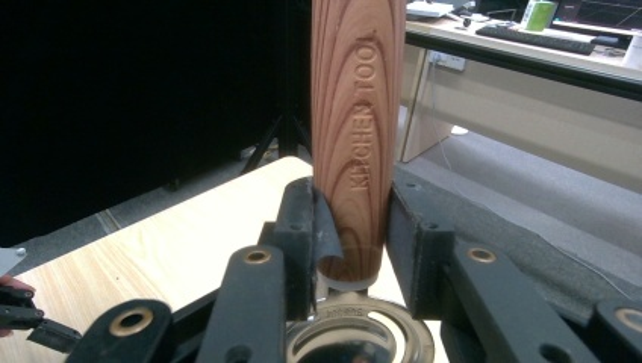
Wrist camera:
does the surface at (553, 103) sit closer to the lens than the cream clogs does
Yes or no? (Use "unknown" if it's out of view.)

unknown

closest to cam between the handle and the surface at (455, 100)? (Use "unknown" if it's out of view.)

Closer: the handle

